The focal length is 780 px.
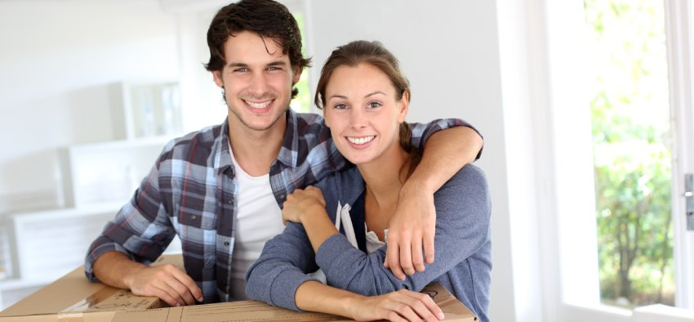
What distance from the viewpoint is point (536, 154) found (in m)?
2.58

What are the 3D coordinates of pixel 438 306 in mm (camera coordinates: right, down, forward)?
(146, 232, 1254)

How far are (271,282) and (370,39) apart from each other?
6.08 ft

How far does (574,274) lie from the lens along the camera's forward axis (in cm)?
256

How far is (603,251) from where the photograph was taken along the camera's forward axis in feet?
14.7

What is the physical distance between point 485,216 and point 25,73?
3737mm

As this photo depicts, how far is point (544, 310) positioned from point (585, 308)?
0.18 metres

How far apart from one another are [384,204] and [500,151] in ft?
3.26

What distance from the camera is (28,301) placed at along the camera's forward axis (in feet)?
5.31

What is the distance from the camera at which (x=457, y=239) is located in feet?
4.51

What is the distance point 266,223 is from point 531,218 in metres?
1.05

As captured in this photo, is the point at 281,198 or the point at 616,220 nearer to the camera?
the point at 281,198

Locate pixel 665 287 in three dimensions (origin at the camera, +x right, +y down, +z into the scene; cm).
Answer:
(174, 69, 428)

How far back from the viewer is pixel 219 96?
4.59 metres

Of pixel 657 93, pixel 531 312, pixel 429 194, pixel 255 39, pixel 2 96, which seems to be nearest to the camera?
pixel 429 194

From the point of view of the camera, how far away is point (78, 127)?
179 inches

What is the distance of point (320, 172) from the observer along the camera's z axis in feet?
6.01

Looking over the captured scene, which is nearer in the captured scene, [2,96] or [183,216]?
[183,216]

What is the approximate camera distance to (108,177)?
14.9 feet

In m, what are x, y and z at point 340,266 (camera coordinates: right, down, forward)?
(-0.01, 0.19, 1.40)

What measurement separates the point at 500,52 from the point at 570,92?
0.27 m

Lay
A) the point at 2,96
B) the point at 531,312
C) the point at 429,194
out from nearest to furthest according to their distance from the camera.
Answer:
the point at 429,194
the point at 531,312
the point at 2,96

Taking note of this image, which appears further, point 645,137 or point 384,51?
point 645,137
